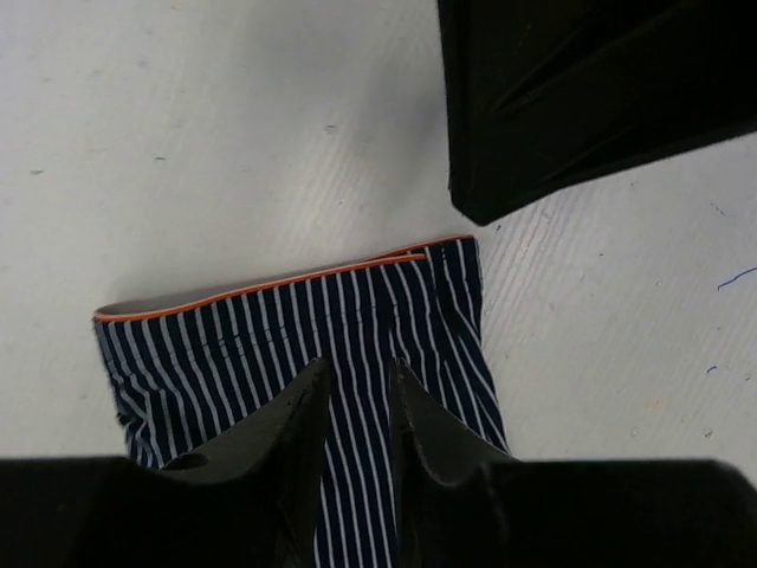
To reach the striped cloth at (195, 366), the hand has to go left.
